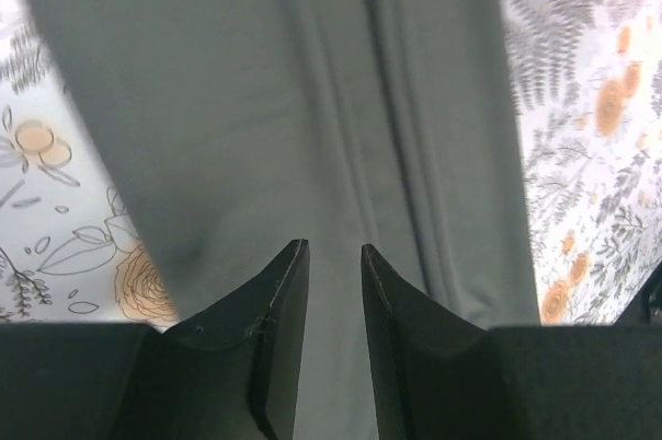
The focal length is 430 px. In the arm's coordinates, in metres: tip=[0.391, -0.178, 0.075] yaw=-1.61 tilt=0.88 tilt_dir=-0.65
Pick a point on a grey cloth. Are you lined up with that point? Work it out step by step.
Grey cloth: pixel (280, 88)
Spot straight below the gripper: (259, 218)
Offset right in the picture ≈ 0.011 m
Offset up in the picture ≈ 0.058 m
Picture right, in the arm's axes = (cos(yaw), sin(yaw)) = (cos(-1.61), sin(-1.61)) = (-0.039, -0.999)
Picture up, in the arm's axes = (-sin(yaw), cos(yaw)) = (0.999, -0.039)
Move = offset right × picture right + offset up × picture up = 0.011 × (-0.039, -0.999) + 0.058 × (0.999, -0.039) = (0.058, -0.013) m
New position = tip + move = (0.391, -0.178) + (0.058, -0.013) = (0.449, -0.191) m
Distance to move = √(0.058² + (-0.013)²) = 0.059 m
Lined up (within 0.02 m)? 0.059 ≥ 0.02, so no
